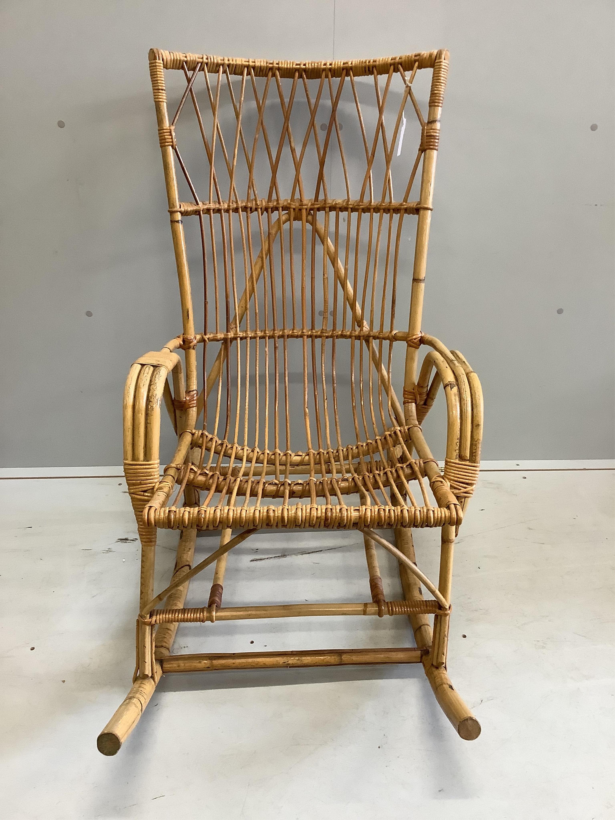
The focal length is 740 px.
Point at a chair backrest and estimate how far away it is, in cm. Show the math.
Location: (300, 216)
Edges: (297, 62), (310, 446)
Apparent size = sqrt((310 - 297)^2 + (446 - 62)^2) = 384 px
True size: about 75.8 cm
Distance from the camera = focal length * true size / apparent size = 740 * 75.8 / 384 = 146.1 cm
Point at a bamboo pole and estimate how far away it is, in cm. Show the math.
Location: (284, 612)
Edges: (143, 620), (439, 605)
Apparent size = sqrt((439 - 143)^2 + (620 - 605)^2) = 296 px
True size: about 46.3 cm
Distance from the camera = focal length * true size / apparent size = 740 * 46.3 / 296 = 115.8 cm
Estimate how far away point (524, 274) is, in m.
1.65
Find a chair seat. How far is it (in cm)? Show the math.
Location: (308, 487)
Edges: (150, 511), (445, 484)
Apparent size = sqrt((445 - 150)^2 + (511 - 484)^2) = 296 px
True size: about 48.6 cm
Distance from the camera = focal length * true size / apparent size = 740 * 48.6 / 296 = 121.5 cm
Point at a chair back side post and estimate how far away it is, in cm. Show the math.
Location: (175, 216)
Edges: (152, 48), (192, 425)
Apparent size = sqrt((192 - 152)^2 + (425 - 48)^2) = 379 px
True size: about 66.6 cm
Distance from the camera = focal length * true size / apparent size = 740 * 66.6 / 379 = 130.0 cm
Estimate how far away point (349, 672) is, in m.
1.22
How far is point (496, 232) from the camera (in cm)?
160.9
